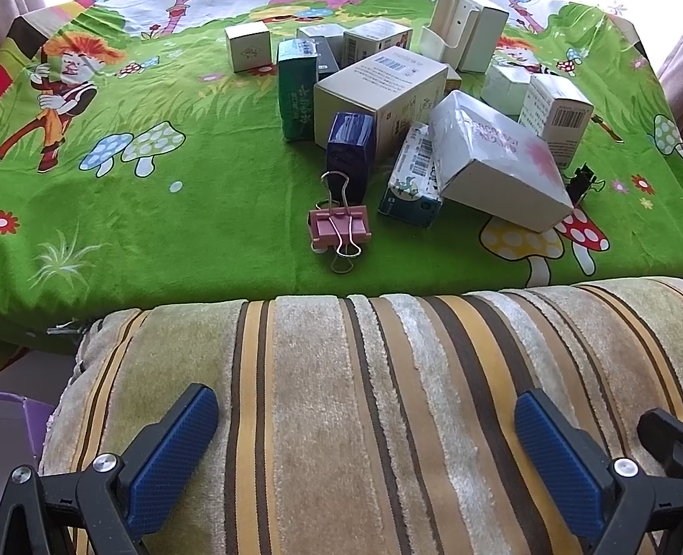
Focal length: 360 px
What's the range from the camera to the spot at 157,382 in centimeters? Approximately 10.5cm.
Guess how far the spot at 552,44 is from the lens. (Unit: centimeters) Estimated at 40.4cm.
Figure out whether the spot at 442,178 or the spot at 322,123 is nearer the camera. The spot at 442,178 is the nearer one.
is the spot at 111,409 further away than 6cm from cam Yes
How far is the spot at 552,44 away from the spot at 157,382 in centimeters? Roughly 64.5cm in a straight line.
Roughly how much farther back than the spot at 540,284 is the spot at 171,65 in centimeters? by 12.6cm
